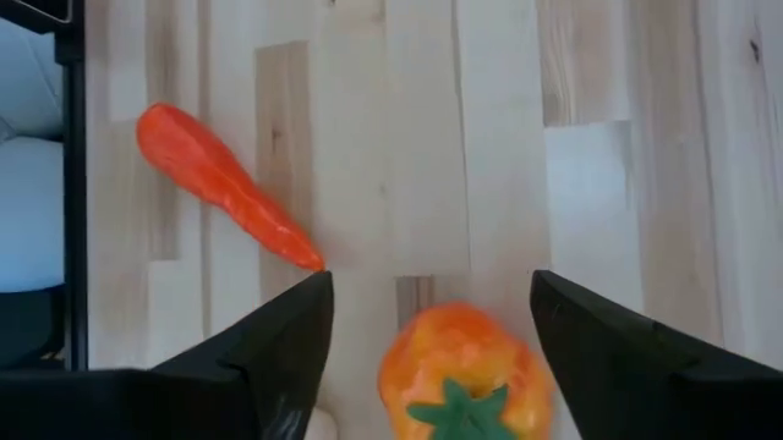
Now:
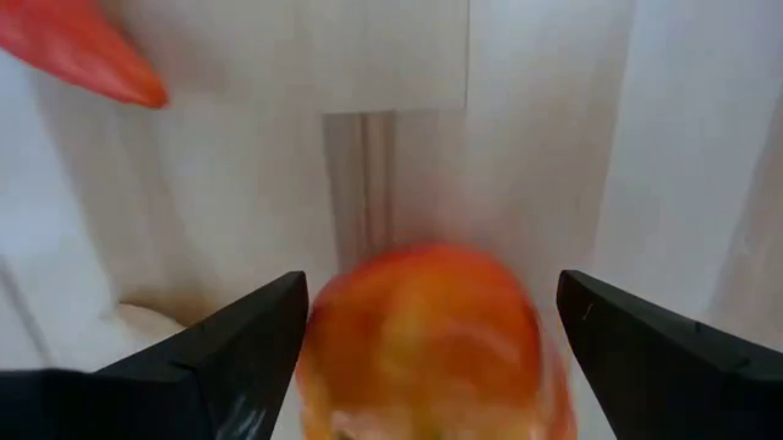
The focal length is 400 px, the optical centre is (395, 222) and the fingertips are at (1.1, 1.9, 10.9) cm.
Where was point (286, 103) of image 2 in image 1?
[378, 271]
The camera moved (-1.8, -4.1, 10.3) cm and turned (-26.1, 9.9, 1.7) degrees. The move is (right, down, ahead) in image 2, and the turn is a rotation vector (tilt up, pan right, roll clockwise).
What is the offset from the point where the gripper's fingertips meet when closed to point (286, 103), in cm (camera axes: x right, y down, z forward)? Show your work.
Same point in image 1: (378, 271)
Lens distortion: small, but the shift is too small to rely on once the turn is undone
Depth ≈ 11.9 cm
Right of the camera = (x - centre x) * depth / focal length = (286 - 395) * 11.9 / 400 = -3.2 cm
Down from the camera = (y - centre y) * depth / focal length = (103 - 222) * 11.9 / 400 = -3.5 cm
From the fingertips = (right, down, depth) - fingertips = (-3.2, -3.5, 11.9) - (1.1, 1.9, 10.9) = (-4.3, -5.4, 1.0) cm
Would closing now pinch that exact spot? no
